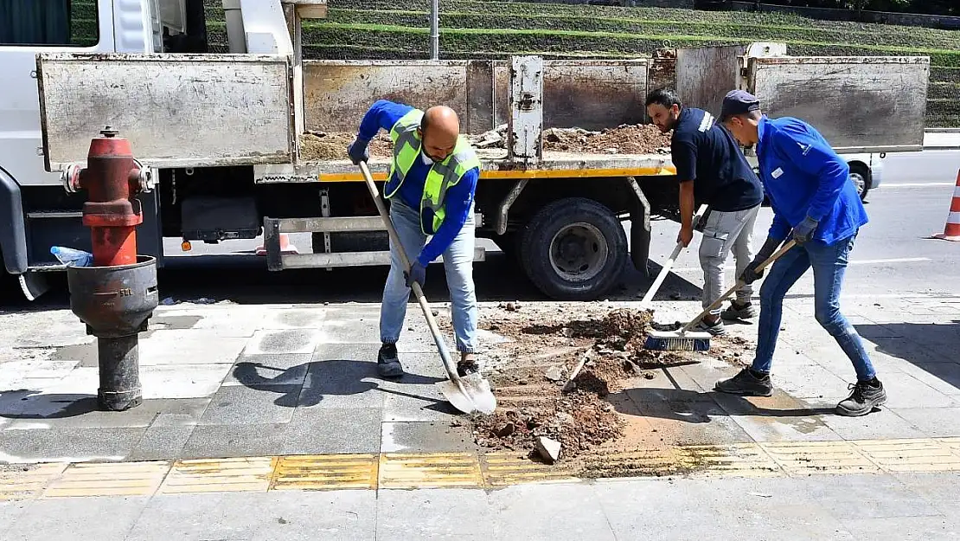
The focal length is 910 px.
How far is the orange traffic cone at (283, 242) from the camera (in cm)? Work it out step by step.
Edge pixels: (254, 250), (296, 248)
True size ≈ 38.2 cm
Size in the image = √((296 - 254)² + (250 - 248)²) = 42 px
Distance from the camera = focal length · true size / size in the image = 910 · 38.2 / 42 = 827.7 cm
